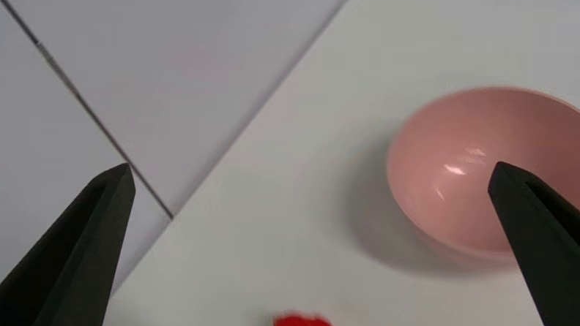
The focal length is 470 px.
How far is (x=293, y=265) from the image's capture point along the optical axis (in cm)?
39.5

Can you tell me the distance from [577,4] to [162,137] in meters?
0.450

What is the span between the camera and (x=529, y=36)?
496mm

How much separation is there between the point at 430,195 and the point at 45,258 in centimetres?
33.6

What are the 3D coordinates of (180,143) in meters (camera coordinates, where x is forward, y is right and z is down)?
(0.442, -0.102, -0.018)

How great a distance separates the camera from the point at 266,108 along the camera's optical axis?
529mm

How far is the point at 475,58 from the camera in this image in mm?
495

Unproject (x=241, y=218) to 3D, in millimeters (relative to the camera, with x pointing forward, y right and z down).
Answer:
(440, -46, 53)

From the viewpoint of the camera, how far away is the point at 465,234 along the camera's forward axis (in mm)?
364

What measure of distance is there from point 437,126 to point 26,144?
30.6 centimetres

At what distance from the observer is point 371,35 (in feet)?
1.846

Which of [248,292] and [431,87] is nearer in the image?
[248,292]

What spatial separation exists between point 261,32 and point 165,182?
0.599 ft

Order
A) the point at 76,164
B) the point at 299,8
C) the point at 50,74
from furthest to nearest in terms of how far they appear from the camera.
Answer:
the point at 299,8, the point at 76,164, the point at 50,74

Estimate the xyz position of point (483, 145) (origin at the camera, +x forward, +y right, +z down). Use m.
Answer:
(0.393, 0.159, -0.014)

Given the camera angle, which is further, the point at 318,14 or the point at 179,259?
the point at 318,14

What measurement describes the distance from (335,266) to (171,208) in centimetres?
17.5

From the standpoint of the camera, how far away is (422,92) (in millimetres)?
486

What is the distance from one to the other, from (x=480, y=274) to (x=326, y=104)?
23.9 cm

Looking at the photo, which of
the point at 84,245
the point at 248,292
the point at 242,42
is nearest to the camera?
the point at 84,245

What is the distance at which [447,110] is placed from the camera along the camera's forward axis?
15.27 inches

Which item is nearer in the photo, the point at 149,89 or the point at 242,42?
the point at 149,89

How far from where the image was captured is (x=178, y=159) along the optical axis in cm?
44.6
